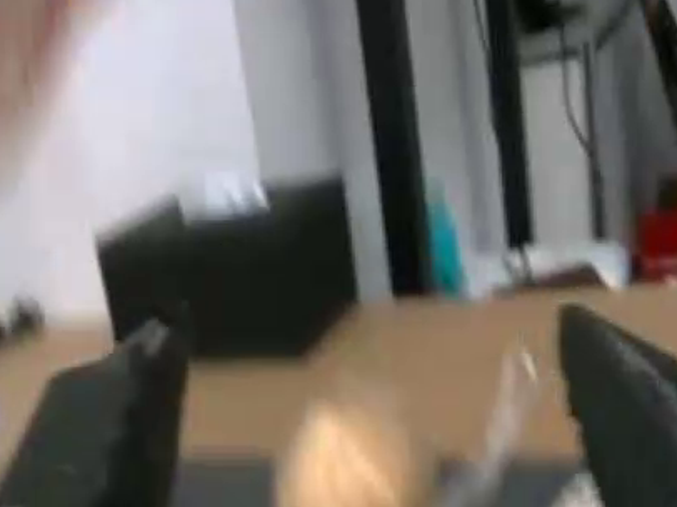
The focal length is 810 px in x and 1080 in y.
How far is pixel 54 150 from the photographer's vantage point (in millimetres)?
896

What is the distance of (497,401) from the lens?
1.766ft

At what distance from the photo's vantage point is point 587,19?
6.022ft

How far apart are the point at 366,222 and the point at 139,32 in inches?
12.60

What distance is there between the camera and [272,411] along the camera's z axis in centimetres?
60.5

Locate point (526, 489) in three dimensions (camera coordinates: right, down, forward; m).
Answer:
(0.102, 0.097, 0.439)

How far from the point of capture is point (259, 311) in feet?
2.234

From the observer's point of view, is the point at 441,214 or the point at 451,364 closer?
the point at 451,364

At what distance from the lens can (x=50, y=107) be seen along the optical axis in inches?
34.75

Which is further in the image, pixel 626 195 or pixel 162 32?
pixel 626 195

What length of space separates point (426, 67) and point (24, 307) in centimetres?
54.2

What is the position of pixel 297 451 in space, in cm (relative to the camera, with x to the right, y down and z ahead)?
(-2.2, 7.6, 41.3)

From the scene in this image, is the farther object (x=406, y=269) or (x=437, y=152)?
(x=437, y=152)

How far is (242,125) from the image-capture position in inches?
31.40

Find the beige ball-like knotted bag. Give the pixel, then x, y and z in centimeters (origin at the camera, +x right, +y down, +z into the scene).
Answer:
[344,491], at (0.2, 8.7, 39.3)

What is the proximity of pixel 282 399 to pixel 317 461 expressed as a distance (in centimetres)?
22.0

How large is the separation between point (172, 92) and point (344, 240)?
0.215 m

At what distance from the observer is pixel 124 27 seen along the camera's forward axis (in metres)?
0.826
